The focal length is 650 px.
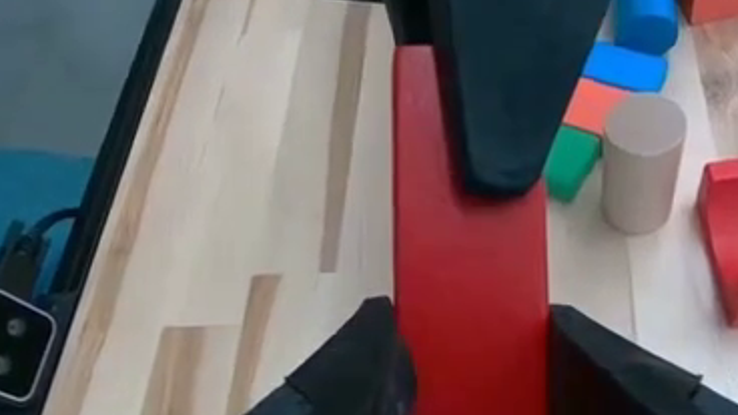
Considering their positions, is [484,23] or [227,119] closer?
[484,23]

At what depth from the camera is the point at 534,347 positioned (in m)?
0.10

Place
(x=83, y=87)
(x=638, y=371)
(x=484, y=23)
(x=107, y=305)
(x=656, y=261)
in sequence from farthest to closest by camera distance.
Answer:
(x=83, y=87)
(x=107, y=305)
(x=656, y=261)
(x=484, y=23)
(x=638, y=371)

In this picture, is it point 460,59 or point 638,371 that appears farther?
point 460,59

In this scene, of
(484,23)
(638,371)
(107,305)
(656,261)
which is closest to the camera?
(638,371)

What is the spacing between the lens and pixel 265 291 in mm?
319

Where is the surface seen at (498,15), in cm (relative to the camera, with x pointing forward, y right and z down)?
(9.6, 1.9, -2.9)

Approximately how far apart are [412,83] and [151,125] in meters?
0.33

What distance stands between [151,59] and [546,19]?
0.39 m

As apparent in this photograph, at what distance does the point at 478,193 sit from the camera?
3.95 inches

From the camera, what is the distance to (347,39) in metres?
0.40

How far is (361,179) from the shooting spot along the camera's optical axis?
13.29 inches

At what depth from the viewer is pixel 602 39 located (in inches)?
13.38

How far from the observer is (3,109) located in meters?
1.96

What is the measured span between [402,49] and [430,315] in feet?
0.14

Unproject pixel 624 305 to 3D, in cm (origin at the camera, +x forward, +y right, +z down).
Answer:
(26.4, 10.7, 4.1)

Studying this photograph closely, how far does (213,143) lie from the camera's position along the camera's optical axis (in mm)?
382

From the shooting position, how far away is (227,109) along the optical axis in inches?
15.52

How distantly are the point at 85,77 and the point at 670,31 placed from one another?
75.25 inches

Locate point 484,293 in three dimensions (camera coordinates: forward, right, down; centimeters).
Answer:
(9.9, 1.8, 1.3)

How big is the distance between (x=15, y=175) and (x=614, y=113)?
2.210 ft

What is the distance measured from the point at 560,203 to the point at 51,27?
86.77 inches

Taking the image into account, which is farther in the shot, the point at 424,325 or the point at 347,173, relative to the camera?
the point at 347,173
